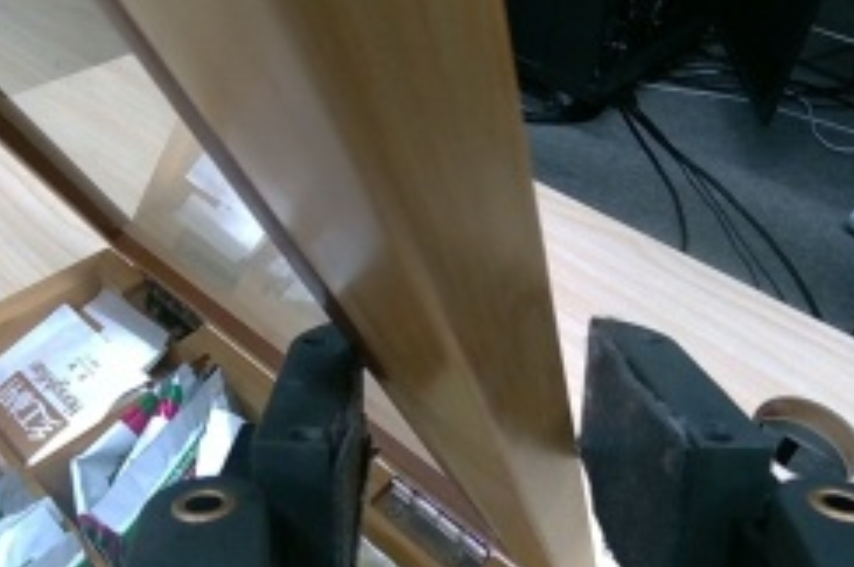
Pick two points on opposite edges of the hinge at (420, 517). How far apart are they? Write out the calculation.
True span ≈ 3.6 cm
Edge pixels: (387, 490), (478, 566)
Span in pixels = √((478 - 387)² + (566 - 490)²) = 119 px
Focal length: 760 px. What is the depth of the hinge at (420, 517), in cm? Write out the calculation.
Depth = focal length × true span / span in pixels = 760 × 3.6 / 119 = 23.0 cm
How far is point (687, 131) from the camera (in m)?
1.773
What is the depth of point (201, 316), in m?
0.284
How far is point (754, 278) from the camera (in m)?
1.403
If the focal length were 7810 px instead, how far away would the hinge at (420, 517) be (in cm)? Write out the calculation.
Depth = focal length × true span / span in pixels = 7810 × 3.6 / 119 = 236.3 cm
